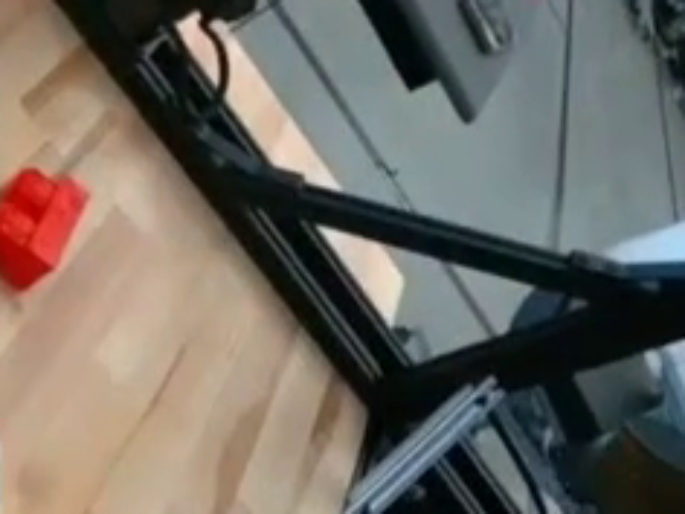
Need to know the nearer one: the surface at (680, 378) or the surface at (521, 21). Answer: the surface at (521, 21)
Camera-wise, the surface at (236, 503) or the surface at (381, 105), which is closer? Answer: the surface at (236, 503)
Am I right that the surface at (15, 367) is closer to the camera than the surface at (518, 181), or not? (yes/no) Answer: yes
